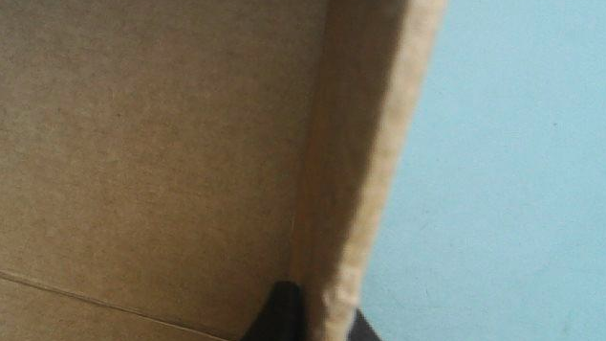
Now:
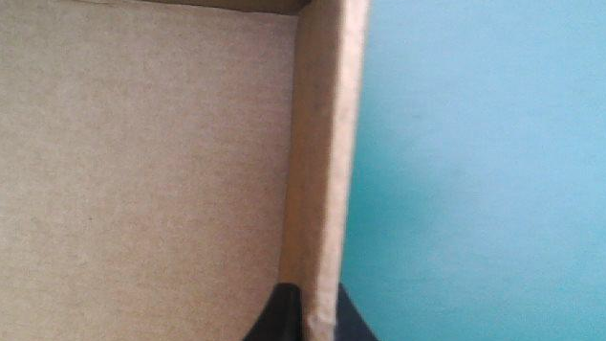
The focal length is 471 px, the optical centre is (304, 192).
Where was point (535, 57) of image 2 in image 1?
[532, 191]
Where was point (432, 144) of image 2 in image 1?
[479, 225]
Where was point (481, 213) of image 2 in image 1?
[504, 267]
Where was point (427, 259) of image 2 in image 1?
[474, 291]
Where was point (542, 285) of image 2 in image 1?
[537, 316]
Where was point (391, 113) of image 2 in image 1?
[459, 206]
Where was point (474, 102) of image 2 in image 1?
[502, 208]
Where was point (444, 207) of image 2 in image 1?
[485, 261]
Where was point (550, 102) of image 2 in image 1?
[539, 213]
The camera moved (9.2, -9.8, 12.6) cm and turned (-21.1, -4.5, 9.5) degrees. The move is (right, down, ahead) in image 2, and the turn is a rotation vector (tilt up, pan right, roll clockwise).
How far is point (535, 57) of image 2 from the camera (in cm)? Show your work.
Same point in image 1: (532, 191)
Lens distortion: small
Without the rotation = (532, 191) rotated by (21.1, 4.5, -9.5) degrees = (584, -43)
Shift in y = -43 − 57 = -100 px
Pixels from centre = -43 − 192 = -235 px
Depth = (focal length × move down − pixels from centre × move ahead) ÷ shift = (471 × (-9.8) − (-235) × 12.6) ÷ (-100) = (-4615.8 − (-2961)) ÷ (-100) = -1654.8 ÷ (-100) = 16.5 cm
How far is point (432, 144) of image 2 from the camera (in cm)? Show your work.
Same point in image 1: (479, 225)
Lens distortion: small
Without the rotation = (479, 225) rotated by (21.1, 4.5, -9.5) degrees = (522, 10)
Shift in y = 10 − 144 = -134 px
Pixels from centre = 10 − 192 = -182 px
Depth = (focal length × move down − pixels from centre × move ahead) ÷ shift = (471 × (-9.8) − (-182) × 12.6) ÷ (-134) = (-4615.8 − (-2293.2)) ÷ (-134) = -2322.6 ÷ (-134) = 17.3 cm
